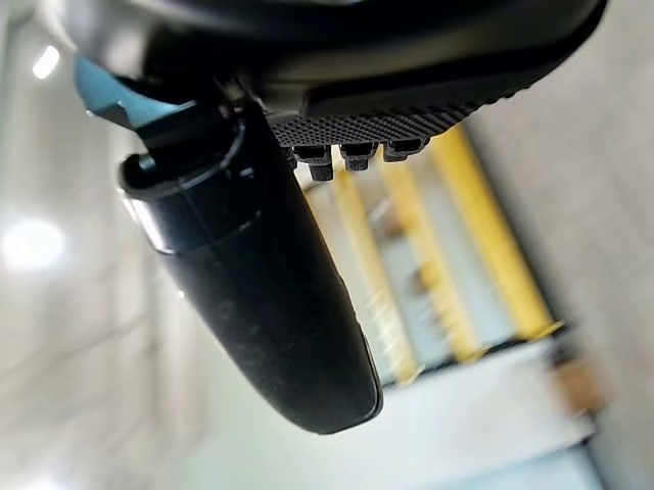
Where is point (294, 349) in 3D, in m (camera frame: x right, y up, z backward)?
(-0.007, -0.022, -0.069)

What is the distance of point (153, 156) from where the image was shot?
51 millimetres

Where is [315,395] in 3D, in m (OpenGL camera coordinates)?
(-0.003, -0.036, -0.079)

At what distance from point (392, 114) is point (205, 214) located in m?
0.041

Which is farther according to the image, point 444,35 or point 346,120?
point 346,120

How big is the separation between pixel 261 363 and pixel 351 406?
32 mm

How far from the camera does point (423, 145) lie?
0.330 ft

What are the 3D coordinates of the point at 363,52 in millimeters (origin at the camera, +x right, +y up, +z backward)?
(6, 30, -47)

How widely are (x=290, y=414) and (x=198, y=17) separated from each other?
0.285 feet

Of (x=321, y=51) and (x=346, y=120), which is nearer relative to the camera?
(x=321, y=51)

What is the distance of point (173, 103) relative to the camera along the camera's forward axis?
0.049m

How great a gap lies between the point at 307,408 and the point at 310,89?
7.5cm

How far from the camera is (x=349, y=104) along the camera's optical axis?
5.7 centimetres

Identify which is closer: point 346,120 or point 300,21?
point 300,21

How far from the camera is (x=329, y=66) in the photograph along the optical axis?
49mm

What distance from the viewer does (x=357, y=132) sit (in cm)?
7.5

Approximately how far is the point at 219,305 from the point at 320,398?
0.039m

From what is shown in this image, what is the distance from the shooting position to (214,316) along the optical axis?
0.062m

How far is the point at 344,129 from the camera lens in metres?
0.073

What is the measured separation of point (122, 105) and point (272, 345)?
0.168 feet

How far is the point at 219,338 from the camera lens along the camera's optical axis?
2.63 inches
